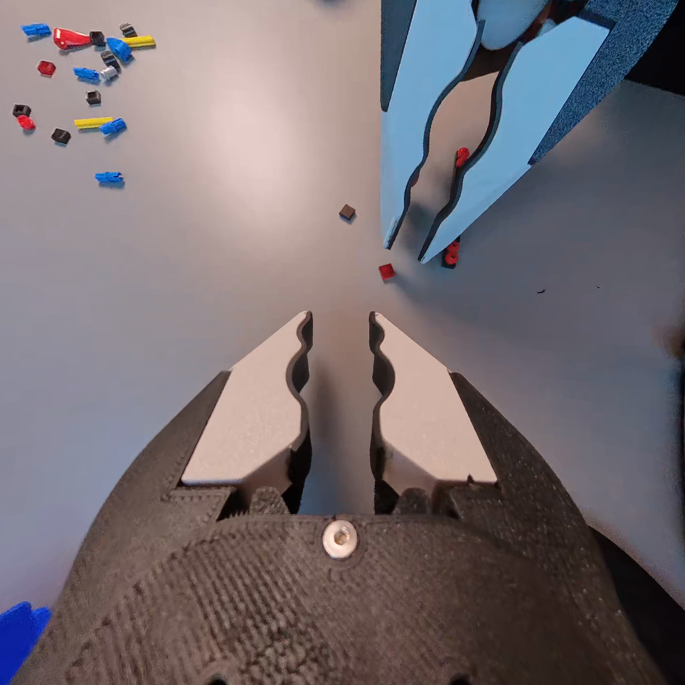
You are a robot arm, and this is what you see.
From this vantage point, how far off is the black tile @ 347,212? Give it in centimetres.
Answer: 18.6
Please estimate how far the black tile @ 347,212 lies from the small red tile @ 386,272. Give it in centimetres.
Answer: 4.7
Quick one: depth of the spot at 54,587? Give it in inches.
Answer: 5.4
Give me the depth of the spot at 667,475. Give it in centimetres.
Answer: 16.2
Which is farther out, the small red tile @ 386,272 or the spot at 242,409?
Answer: small red tile @ 386,272
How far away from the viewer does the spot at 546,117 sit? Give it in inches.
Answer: 4.5
